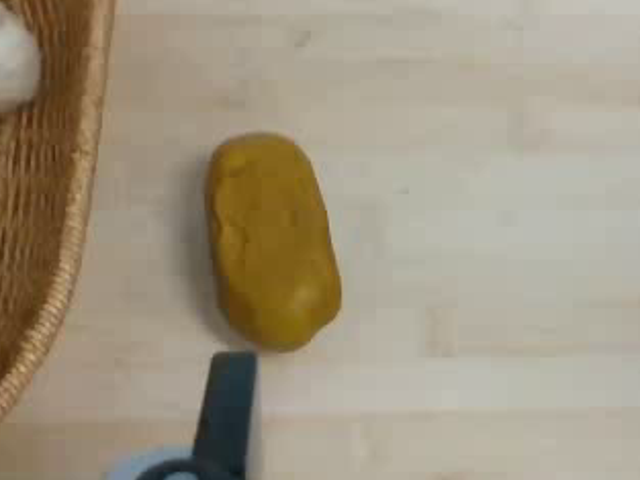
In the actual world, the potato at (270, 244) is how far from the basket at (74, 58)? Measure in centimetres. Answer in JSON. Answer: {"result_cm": 12}
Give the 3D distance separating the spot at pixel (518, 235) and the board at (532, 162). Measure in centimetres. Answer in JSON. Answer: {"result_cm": 4}
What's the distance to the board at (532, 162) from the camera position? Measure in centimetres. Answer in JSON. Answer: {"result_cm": 57}
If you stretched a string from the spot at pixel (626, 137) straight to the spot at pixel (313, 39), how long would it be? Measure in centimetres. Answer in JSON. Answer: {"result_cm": 15}
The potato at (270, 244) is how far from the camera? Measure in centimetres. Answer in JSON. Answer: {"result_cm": 49}
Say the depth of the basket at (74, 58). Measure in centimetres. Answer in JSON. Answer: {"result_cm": 53}
